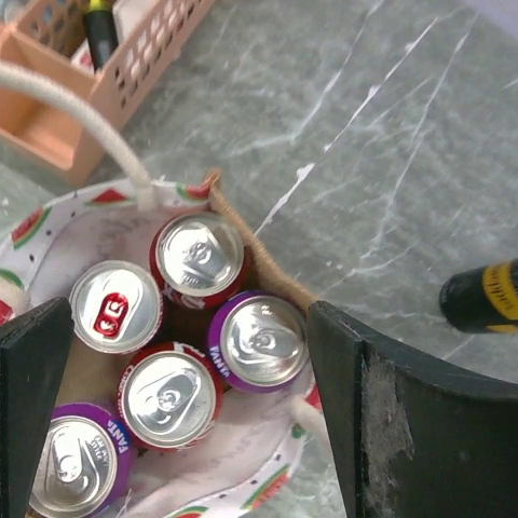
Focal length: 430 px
need to line the fingers up with the black can at column 495, row 297, which way, left or right?
=> right
do i go right to grab the bag at column 222, row 477? Return a boolean.
=> true
Is the purple can at column 256, row 337 positioned to the left or right of the gripper in this frame?
=> right
Straight-line distance, gripper fingertips to the red-topped can at column 199, row 258, in mm?
=> 116
